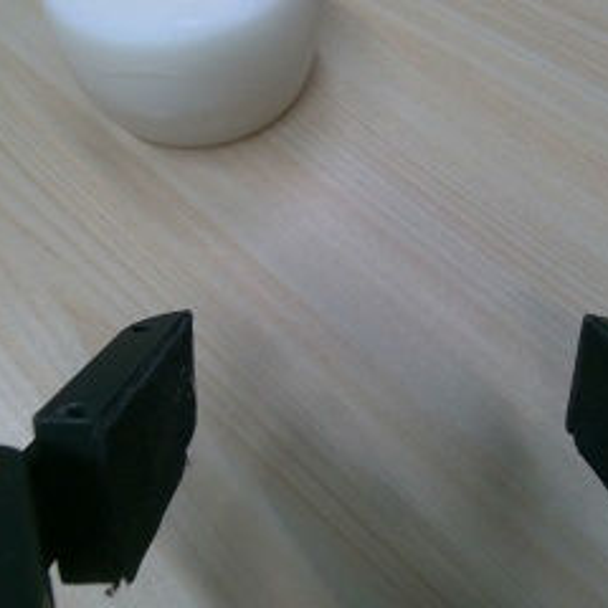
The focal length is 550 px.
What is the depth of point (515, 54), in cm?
15.9
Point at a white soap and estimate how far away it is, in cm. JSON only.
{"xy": [188, 67], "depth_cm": 11.9}
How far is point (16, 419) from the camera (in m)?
0.12
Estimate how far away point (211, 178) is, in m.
0.15
